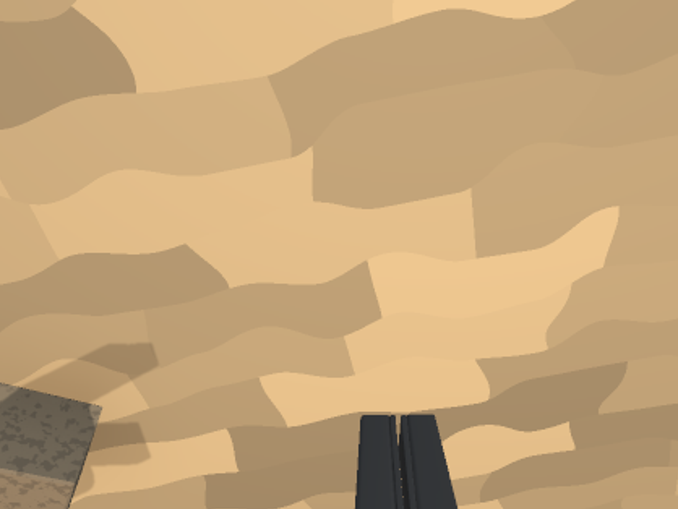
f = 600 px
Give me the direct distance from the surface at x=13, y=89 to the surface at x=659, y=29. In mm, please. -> about 162 mm
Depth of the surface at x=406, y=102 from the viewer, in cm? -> about 15.7 cm
